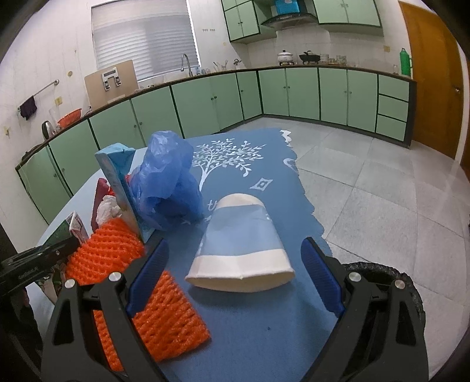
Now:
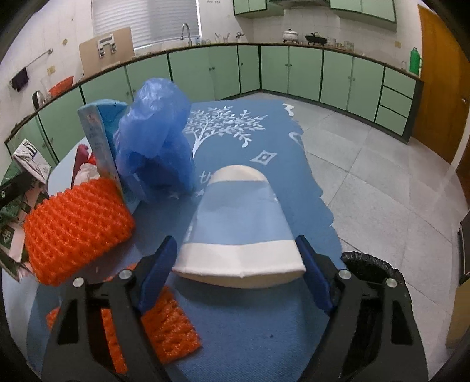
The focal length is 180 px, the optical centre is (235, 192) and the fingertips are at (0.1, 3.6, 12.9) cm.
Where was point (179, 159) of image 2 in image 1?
[189, 194]
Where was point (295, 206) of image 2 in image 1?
[289, 222]
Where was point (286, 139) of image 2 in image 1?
[281, 166]
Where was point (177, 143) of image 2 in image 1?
[186, 182]
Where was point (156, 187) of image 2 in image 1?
[170, 217]
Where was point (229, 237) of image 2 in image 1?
[231, 249]
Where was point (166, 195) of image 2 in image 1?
[179, 222]
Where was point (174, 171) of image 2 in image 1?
[185, 204]
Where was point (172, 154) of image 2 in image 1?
[183, 192]
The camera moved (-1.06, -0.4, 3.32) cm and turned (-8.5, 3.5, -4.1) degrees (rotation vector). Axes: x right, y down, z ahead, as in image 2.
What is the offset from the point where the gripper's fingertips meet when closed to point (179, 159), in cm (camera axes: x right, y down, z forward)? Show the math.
In image 1: (189, 194)
Lens distortion: small
Corrected for the turn = (189, 194) rotated by (8.5, -3.5, 4.1) degrees = (177, 163)
Parallax in y = 163 − 159 = 4 px, too small to triangulate
Estimated depth ≈ 15.2 cm
Right of the camera ≈ -5.0 cm
Down from the camera ≈ -2.9 cm
Offset = (right, down, depth) − fingertips = (-5.0, -2.9, 15.2) − (0.1, 3.6, 12.9) = (-5.1, -6.5, 2.3) cm
Would the fingertips close on that exact spot? no
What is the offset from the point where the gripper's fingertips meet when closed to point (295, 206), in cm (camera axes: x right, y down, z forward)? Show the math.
In image 1: (289, 222)
Lens distortion: small
Corrected for the turn = (289, 222) rotated by (8.5, -3.5, 4.1) degrees = (275, 198)
Parallax in x = 275 − 295 = -20 px
Pixels from centre = 275 − 235 = 40 px
Depth = (focal length × move right − pixels from centre × move ahead) / parallax = (180 × (-1.06) − 40 × 3.32) / (-20) = (-190.8 − 132.8) / (-20) = -323.6 / (-20) = 16.2 cm
Right of the camera ≈ 5.6 cm
Down from the camera ≈ 1.3 cm
Offset = (right, down, depth) − fingertips = (5.6, 1.3, 16.2) − (0.1, 3.6, 12.9) = (5.5, -2.3, 3.3) cm
Would the fingertips close on that exact spot? no
